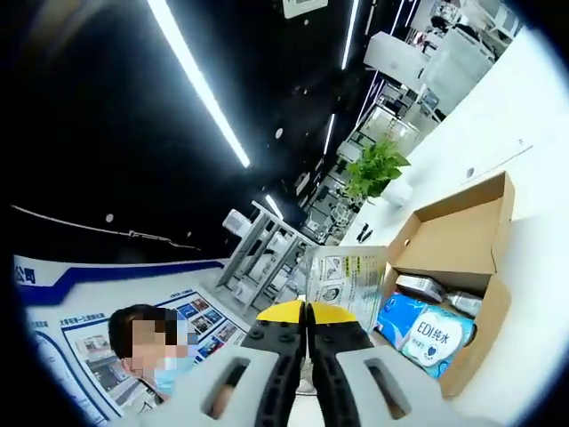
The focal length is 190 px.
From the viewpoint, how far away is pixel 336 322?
0.082 metres

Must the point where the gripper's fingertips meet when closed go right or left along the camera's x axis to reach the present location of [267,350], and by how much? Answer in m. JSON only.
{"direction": "left", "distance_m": 0.025}

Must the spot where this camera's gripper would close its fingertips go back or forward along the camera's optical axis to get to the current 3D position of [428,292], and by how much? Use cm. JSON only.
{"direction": "forward", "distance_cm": 13.3}

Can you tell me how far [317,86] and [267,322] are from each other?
13.617 feet

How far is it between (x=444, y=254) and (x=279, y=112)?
10.803ft

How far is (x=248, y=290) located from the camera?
7.723ft

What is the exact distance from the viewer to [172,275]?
1.929 m

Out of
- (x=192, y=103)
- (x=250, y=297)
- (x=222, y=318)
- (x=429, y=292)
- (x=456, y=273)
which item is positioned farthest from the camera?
(x=250, y=297)

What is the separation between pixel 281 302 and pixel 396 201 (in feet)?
7.224

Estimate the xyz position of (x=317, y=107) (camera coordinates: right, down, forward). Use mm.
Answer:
(404, -2498, 3735)

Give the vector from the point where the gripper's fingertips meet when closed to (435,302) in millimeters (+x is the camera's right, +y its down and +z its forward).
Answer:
(262, 117, 148)

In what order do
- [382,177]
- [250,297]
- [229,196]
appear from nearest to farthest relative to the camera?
[382,177]
[250,297]
[229,196]

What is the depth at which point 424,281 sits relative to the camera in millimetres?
275

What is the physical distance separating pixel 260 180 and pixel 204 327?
2.965m

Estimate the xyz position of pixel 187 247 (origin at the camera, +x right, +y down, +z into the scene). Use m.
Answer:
(-1.922, 0.529, 2.736)

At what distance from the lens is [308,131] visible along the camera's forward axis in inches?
163.68

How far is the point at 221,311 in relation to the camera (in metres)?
1.977

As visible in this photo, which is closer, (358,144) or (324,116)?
(324,116)

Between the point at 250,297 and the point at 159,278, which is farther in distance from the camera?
the point at 250,297

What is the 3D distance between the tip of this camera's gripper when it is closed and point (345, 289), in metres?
0.022

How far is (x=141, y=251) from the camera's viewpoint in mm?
1749

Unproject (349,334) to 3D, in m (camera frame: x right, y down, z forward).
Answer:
(0.023, 0.054, 0.072)

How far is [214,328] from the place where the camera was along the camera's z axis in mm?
1574

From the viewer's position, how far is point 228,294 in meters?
2.511

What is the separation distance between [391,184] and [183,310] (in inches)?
82.58

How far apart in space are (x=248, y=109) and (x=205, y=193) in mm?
1406

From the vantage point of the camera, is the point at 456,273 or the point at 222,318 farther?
the point at 222,318
